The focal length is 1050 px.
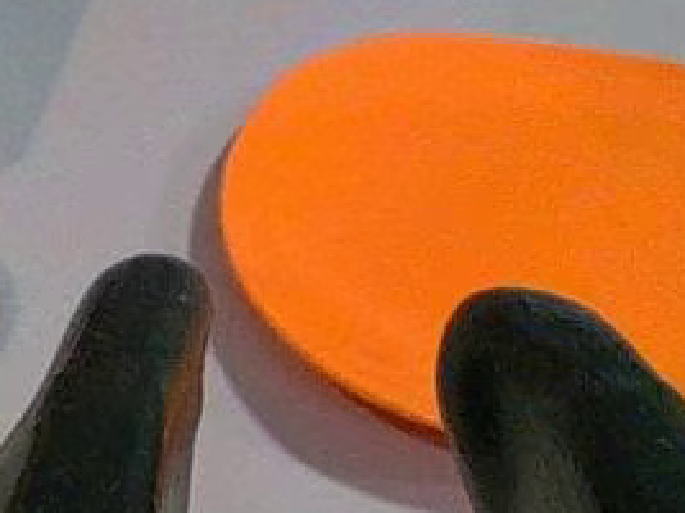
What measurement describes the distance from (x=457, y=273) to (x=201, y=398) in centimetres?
21.7

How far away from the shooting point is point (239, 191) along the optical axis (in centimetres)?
32.4

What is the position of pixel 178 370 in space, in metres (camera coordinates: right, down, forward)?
(-0.013, 0.009, 0.082)

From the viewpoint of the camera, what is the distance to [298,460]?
0.243 m

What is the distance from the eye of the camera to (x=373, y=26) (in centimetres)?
46.7

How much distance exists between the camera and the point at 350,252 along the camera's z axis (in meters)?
0.306

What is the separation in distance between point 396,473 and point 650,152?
17.5 cm

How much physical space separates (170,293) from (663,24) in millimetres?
424

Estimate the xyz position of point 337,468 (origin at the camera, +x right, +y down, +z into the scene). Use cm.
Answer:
(-0.1, 4.9, 24.2)

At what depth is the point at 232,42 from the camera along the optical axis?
0.453 metres

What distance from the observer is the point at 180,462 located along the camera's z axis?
0.078 m

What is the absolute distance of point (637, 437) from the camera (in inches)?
2.92

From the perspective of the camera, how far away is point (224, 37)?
45.6cm

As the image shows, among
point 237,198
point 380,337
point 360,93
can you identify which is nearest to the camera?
point 380,337

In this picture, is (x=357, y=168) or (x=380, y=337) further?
(x=357, y=168)

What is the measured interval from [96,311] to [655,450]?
0.150 feet

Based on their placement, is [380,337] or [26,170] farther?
[26,170]

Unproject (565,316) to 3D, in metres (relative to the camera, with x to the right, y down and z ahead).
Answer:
(0.019, 0.005, 0.090)

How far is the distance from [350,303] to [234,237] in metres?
0.041

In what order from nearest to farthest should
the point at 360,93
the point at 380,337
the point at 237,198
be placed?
the point at 380,337 < the point at 237,198 < the point at 360,93

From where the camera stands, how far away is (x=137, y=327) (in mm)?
84

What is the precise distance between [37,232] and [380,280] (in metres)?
0.110
